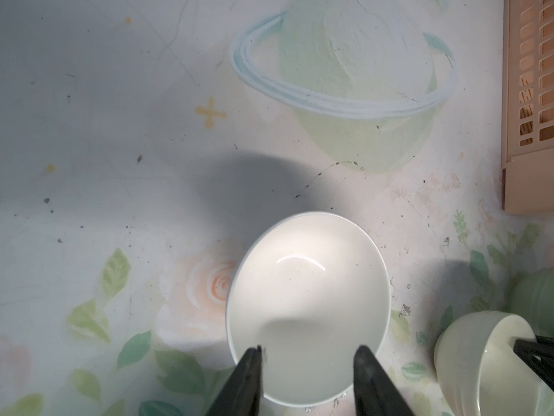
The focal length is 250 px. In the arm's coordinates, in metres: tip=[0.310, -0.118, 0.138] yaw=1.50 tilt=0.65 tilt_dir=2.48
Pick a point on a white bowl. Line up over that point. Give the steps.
White bowl: pixel (489, 384)
Where the gripper would land: (255, 287)
Error right in the image ~ 0.256 m
Error up in the image ~ -0.118 m
Image right, in the arm's axes = (cos(yaw), sin(yaw)) = (cos(1.50), sin(1.50)) = (0.071, 0.997)
Image up, in the arm's axes = (-sin(yaw), cos(yaw)) = (-0.997, 0.071)
Move = error right * image right + error up * image up = 0.256 * (0.071, 0.997) + (-0.118) * (-0.997, 0.071) = (0.136, 0.247) m
New position = tip + move = (0.310, -0.118) + (0.136, 0.247) = (0.446, 0.129) m
Length of the move = sqrt(0.136**2 + 0.247**2) = 0.282 m
Already lined up (within 0.02 m)? 0.282 >= 0.02, so no
